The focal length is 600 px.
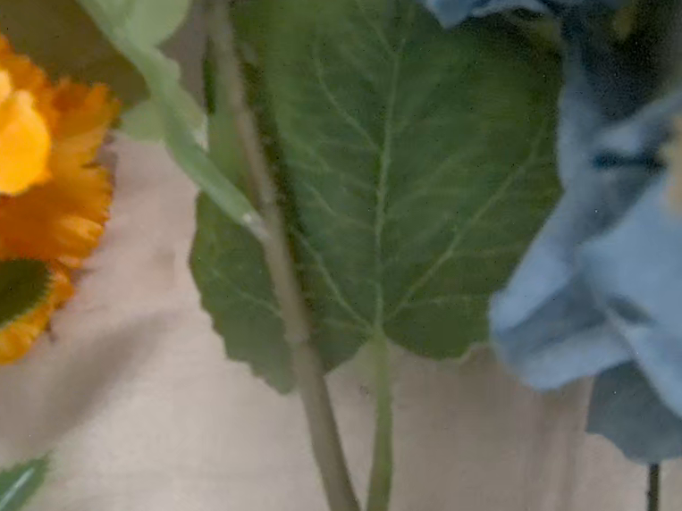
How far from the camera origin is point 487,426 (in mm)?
115

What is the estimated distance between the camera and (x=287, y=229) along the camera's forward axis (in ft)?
0.315

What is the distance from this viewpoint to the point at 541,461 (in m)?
0.112

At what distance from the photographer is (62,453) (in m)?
0.124

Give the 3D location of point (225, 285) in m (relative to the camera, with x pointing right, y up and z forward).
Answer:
(-0.018, -0.005, 0.103)

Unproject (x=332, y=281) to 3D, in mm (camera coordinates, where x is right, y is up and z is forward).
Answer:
(-1, -4, 94)

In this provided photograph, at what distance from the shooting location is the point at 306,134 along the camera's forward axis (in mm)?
98

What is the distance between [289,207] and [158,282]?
0.149ft

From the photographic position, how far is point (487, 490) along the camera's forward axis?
0.366 feet

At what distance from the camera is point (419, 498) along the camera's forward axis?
0.113 metres

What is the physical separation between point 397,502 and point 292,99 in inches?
2.79

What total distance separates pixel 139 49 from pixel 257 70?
0.017 metres

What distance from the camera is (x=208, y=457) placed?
0.395 feet

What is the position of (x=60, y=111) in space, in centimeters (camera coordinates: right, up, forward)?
(-3.9, 1.9, 10.0)

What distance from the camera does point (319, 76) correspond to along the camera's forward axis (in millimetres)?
100
